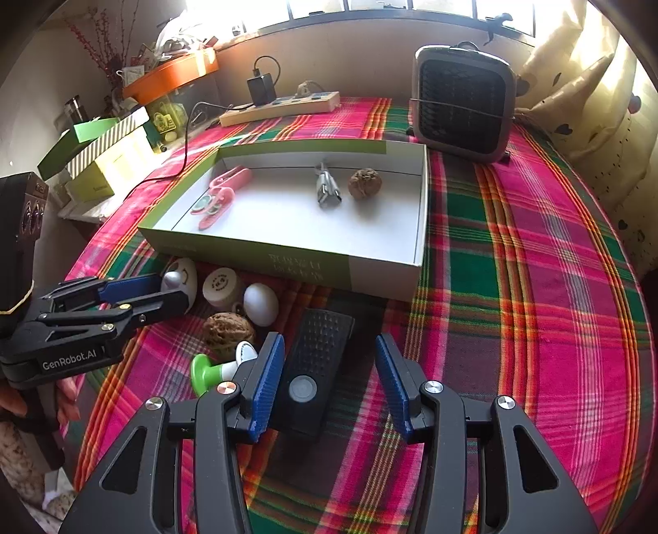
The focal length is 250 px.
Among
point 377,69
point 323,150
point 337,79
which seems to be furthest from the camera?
point 337,79

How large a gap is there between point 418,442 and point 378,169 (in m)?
0.230

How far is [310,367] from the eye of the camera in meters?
0.113

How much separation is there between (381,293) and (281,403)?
84 mm

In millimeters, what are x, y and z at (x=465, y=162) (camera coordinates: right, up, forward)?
(156, 128, 234)

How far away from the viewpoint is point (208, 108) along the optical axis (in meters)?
0.525

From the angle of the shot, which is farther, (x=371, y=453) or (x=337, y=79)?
(x=337, y=79)

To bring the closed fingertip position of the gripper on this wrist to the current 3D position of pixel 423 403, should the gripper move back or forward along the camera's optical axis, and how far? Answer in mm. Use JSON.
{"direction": "back", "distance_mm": 55}

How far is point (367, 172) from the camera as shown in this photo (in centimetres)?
19.3

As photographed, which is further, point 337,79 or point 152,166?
point 337,79

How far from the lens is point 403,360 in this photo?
0.092 metres

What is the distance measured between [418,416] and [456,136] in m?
0.272

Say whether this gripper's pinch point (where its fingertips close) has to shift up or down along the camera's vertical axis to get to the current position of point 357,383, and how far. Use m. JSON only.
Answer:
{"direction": "down", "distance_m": 0.020}

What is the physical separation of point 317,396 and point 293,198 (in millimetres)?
175

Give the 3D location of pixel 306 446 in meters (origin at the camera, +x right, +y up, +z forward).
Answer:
(-0.011, -0.087, 0.107)

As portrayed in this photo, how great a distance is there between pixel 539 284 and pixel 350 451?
169mm

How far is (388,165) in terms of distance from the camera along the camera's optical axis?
0.734ft

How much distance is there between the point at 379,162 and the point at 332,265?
0.468ft

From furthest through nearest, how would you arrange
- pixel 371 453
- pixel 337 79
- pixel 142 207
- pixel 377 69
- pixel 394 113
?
pixel 337 79
pixel 377 69
pixel 394 113
pixel 142 207
pixel 371 453

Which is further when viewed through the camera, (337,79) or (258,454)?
(337,79)

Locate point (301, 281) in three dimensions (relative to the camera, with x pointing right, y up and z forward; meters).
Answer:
(-0.017, -0.004, 0.167)

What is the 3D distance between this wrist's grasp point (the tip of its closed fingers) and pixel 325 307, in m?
0.031

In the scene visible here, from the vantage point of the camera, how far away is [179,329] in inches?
6.25

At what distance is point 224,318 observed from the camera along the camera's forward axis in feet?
0.419

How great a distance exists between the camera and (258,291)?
14.0cm

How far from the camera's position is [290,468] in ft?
0.328

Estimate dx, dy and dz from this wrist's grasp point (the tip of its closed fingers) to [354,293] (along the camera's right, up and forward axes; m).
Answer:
(0.016, 0.025, 0.028)
